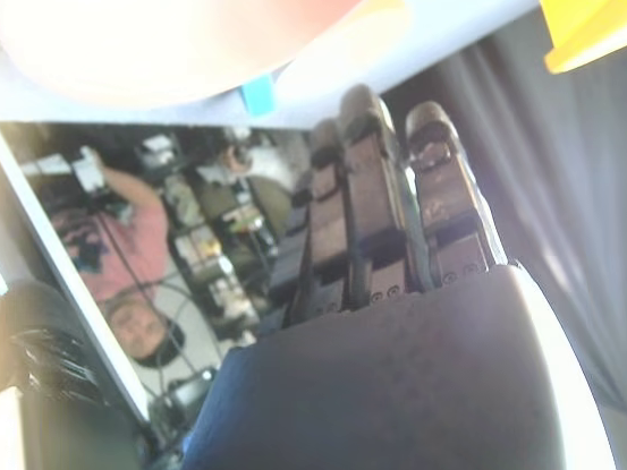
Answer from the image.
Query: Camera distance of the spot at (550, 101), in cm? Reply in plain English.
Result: Along the camera's viewing axis, the spot at (550, 101) is 73.7 centimetres out.
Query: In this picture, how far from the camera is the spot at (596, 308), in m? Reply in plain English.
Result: The spot at (596, 308) appears at a camera distance of 0.745 metres.
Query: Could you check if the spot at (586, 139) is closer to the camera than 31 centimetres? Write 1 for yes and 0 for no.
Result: 0
